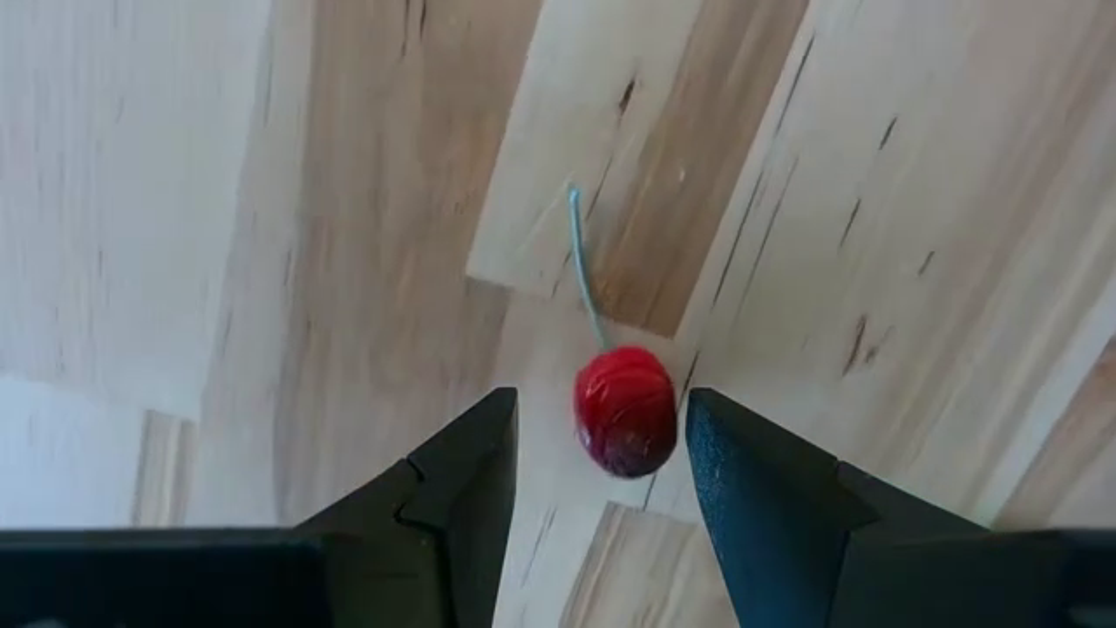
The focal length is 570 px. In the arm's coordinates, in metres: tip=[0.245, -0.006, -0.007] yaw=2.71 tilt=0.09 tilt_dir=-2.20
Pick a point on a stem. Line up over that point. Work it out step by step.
Stem: at (579, 245)
Spot straight below the gripper: (614, 416)
Error right in the image ≈ -0.006 m
Error up in the image ≈ 0.032 m
Image right, in the arm's axes = (cos(yaw), sin(yaw)) = (cos(2.71), sin(2.71)) = (-0.908, 0.418)
Image up, in the arm's axes = (-sin(yaw), cos(yaw)) = (-0.418, -0.908)
Move = error right * image right + error up * image up = -0.006 * (-0.908, 0.418) + 0.032 * (-0.418, -0.908) = (-0.008, -0.032) m
Target = tip + move = (0.245, -0.006) + (-0.008, -0.032) = (0.237, -0.038) m
Distance to move = sqrt((-0.008)^2 + (-0.032)^2) = 0.033 m
Lined up already (within 0.02 m)? 0.033 >= 0.02, so no
